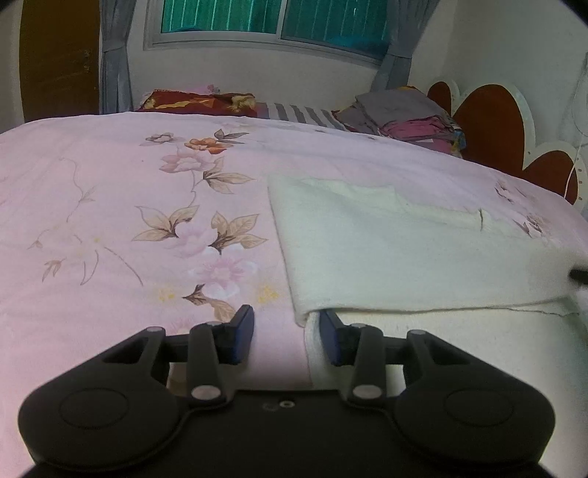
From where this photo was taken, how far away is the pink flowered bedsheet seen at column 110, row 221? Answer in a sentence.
The distance from the camera to the pink flowered bedsheet seen at column 110, row 221 is 0.183 m.
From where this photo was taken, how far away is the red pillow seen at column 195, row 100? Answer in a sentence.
The distance from the camera to the red pillow seen at column 195, row 100 is 1.089 m.
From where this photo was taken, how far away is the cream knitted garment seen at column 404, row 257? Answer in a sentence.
The distance from the camera to the cream knitted garment seen at column 404, row 257 is 0.209 m.
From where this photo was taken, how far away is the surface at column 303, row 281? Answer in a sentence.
The distance from the camera to the surface at column 303, row 281 is 0.172 m.
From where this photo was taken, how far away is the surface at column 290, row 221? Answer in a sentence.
The distance from the camera to the surface at column 290, row 221 is 0.217 m.
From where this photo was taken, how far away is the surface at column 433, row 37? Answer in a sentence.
The distance from the camera to the surface at column 433, row 37 is 1.289 m.
